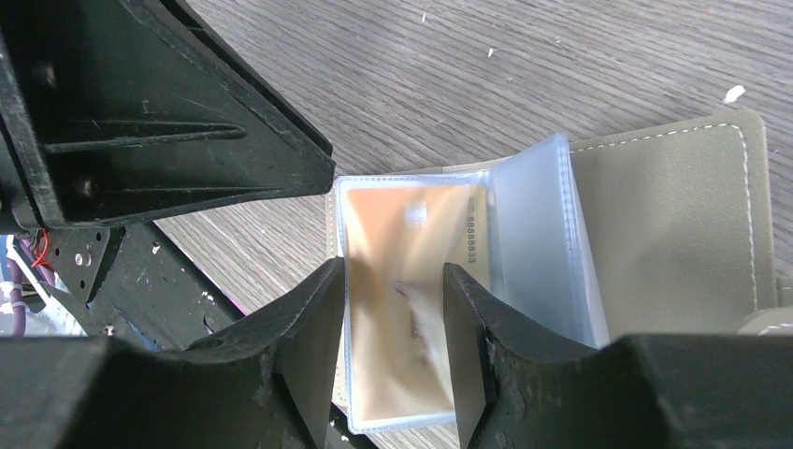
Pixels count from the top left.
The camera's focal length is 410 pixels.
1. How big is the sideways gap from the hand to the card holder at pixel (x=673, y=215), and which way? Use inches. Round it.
For the card holder at pixel (x=673, y=215): 4 in to the right.
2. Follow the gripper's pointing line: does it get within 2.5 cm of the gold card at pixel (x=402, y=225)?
Yep
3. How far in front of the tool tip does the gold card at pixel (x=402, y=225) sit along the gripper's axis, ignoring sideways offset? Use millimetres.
Still 14 mm.
